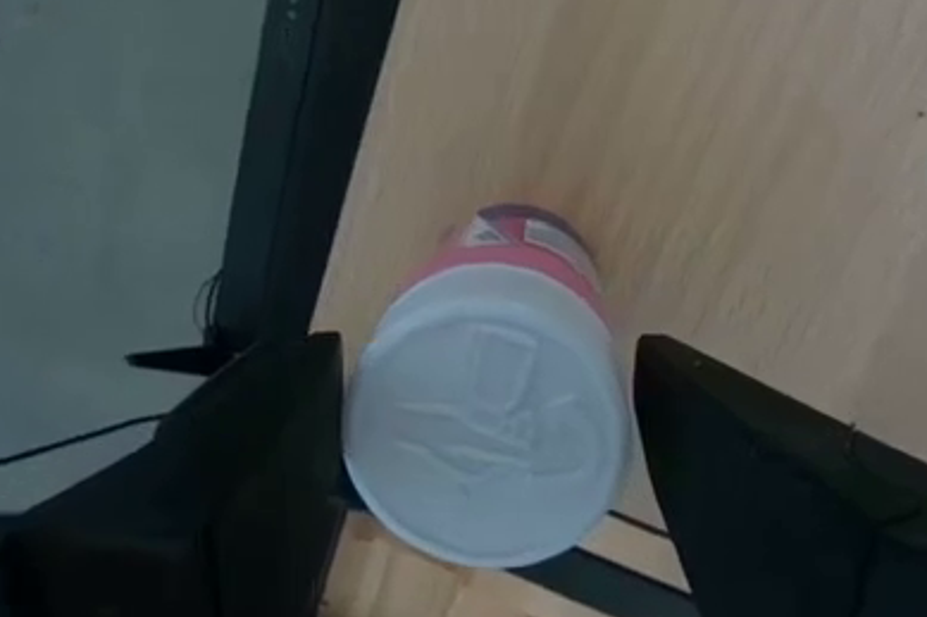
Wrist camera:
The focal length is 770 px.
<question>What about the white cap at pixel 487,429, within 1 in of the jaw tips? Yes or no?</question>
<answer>Yes</answer>
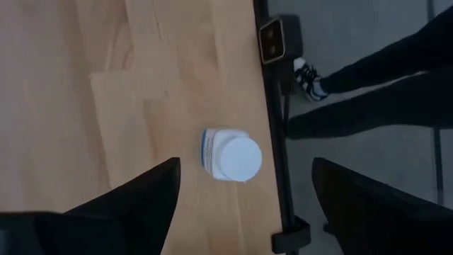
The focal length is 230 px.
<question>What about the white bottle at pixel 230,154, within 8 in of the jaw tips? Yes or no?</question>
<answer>Yes</answer>
